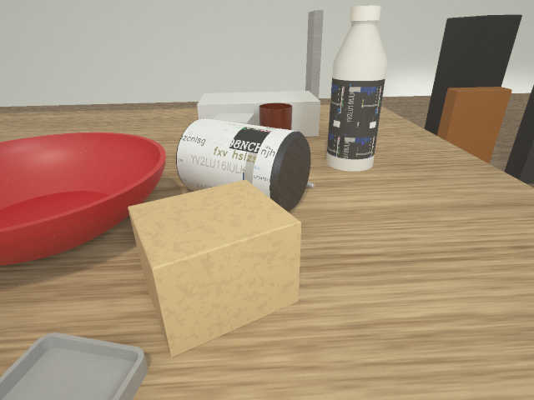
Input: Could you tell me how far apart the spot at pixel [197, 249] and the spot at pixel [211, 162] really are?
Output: 14.4 centimetres
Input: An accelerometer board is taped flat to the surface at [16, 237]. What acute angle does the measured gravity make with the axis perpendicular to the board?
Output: 76 degrees
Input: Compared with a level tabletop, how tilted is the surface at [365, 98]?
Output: 90 degrees
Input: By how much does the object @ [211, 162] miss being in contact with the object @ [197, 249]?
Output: 3.2 centimetres
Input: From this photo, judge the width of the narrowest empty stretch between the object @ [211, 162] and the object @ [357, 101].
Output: 8.1 centimetres
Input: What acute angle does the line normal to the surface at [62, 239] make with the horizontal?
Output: 39 degrees
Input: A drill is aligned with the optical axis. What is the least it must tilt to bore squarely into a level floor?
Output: 63 degrees
